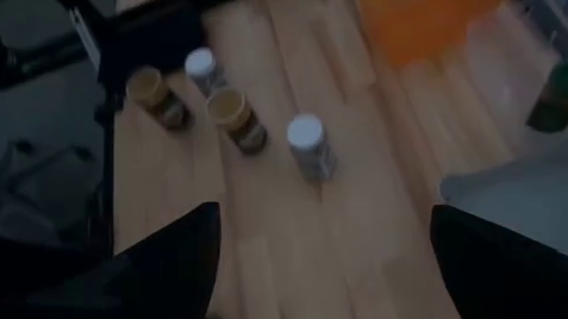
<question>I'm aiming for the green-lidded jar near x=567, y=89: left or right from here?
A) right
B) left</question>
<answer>A) right</answer>
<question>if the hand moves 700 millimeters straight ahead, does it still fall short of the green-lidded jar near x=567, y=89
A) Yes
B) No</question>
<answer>B) No</answer>
